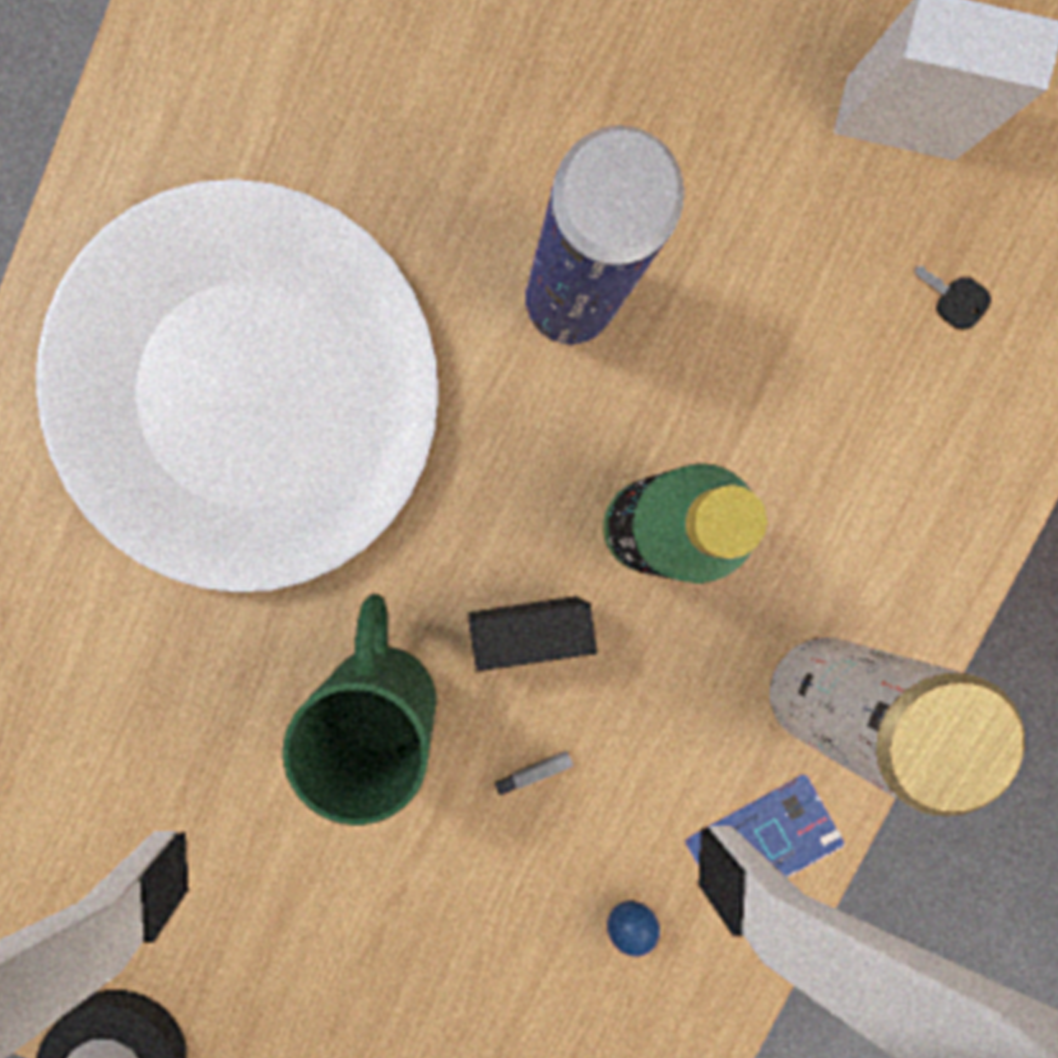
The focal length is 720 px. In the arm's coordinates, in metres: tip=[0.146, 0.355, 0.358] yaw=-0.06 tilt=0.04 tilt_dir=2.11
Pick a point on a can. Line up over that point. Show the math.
Can: at (602, 230)
Where the gripper would land: (456, 642)
Offset right in the picture ≈ 0.060 m
Offset up in the picture ≈ 0.186 m
Picture right, in the arm's axes = (cos(yaw), sin(yaw)) = (cos(-0.06), sin(-0.06)) = (0.998, -0.060)
Picture up, in the arm's axes = (-sin(yaw), cos(yaw)) = (0.060, 0.998)
Move = offset right × picture right + offset up × picture up = 0.060 × (0.998, -0.060) + 0.186 × (0.060, 0.998) = (0.071, 0.182) m
Target = tip + move = (0.146, 0.355) + (0.071, 0.182) = (0.217, 0.537) m
Distance to move = √(0.071² + 0.182²) = 0.195 m
Lined up before moving (within 0.02 m)? 0.195 ≥ 0.02, so no
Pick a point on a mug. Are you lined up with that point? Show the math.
Mug: at (363, 730)
Where the gripper would land: (456, 642)
Offset right in the picture ≈ -0.058 m
Offset up in the picture ≈ -0.054 m
Picture right, in the arm's axes = (cos(yaw), sin(yaw)) = (cos(-0.06), sin(-0.06)) = (0.998, -0.060)
Picture up, in the arm's axes = (-sin(yaw), cos(yaw)) = (0.060, 0.998)
Move = offset right × picture right + offset up × picture up = -0.058 × (0.998, -0.060) + (-0.054) × (0.060, 0.998) = (-0.061, -0.050) m
Target = tip + move = (0.146, 0.355) + (-0.061, -0.050) = (0.085, 0.305) m
Distance to move = √((-0.061)² + (-0.050)²) = 0.079 m
Lined up (within 0.02 m)? 0.079 ≥ 0.02, so no
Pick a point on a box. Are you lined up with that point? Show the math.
Box: at (531, 633)
Where the gripper would land: (456, 642)
Offset right in the picture ≈ 0.040 m
Offset up in the picture ≈ 0.012 m
Picture right, in the arm's axes = (cos(yaw), sin(yaw)) = (cos(-0.06), sin(-0.06)) = (0.998, -0.060)
Picture up, in the arm's axes = (-sin(yaw), cos(yaw)) = (0.060, 0.998)
Move = offset right × picture right + offset up × picture up = 0.040 × (0.998, -0.060) + 0.012 × (0.060, 0.998) = (0.041, 0.010) m
Target = tip + move = (0.146, 0.355) + (0.041, 0.010) = (0.187, 0.365) m
Distance to move = √(0.041² + 0.010²) = 0.042 m
Lined up (within 0.02 m)? 0.042 ≥ 0.02, so no
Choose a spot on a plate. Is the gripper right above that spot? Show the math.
Plate: at (235, 386)
Where the gripper would land: (456, 642)
Offset right in the picture ≈ -0.128 m
Offset up in the picture ≈ 0.153 m
Picture right, in the arm's axes = (cos(yaw), sin(yaw)) = (cos(-0.06), sin(-0.06)) = (0.998, -0.060)
Picture up, in the arm's axes = (-sin(yaw), cos(yaw)) = (0.060, 0.998)
Move = offset right × picture right + offset up × picture up = -0.128 × (0.998, -0.060) + 0.153 × (0.060, 0.998) = (-0.119, 0.160) m
Target = tip + move = (0.146, 0.355) + (-0.119, 0.160) = (0.027, 0.515) m
Distance to move = √((-0.119)² + 0.160²) = 0.199 m
Lined up (within 0.02 m)? 0.199 ≥ 0.02, so no
